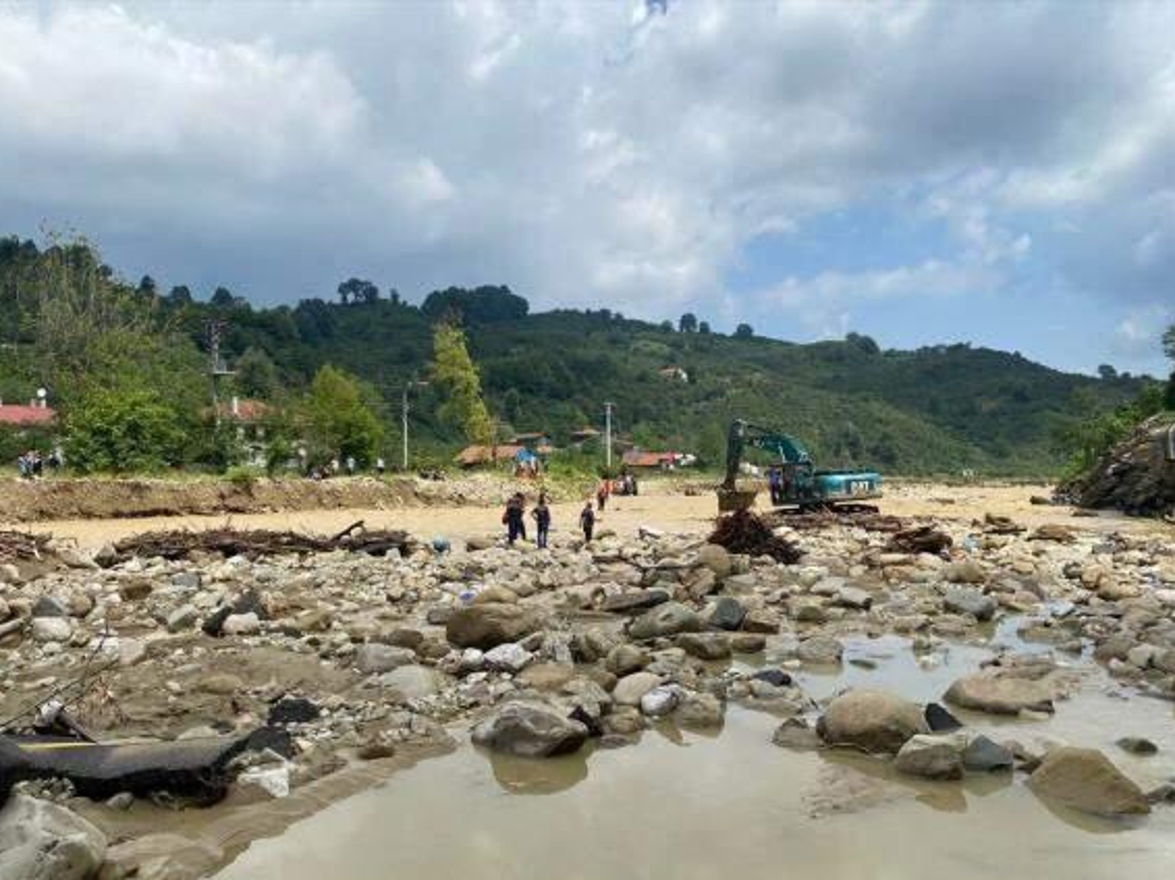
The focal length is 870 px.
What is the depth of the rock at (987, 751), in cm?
596.5
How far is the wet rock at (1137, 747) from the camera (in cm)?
644.7
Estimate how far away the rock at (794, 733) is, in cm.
664.5
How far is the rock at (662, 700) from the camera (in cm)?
730.9
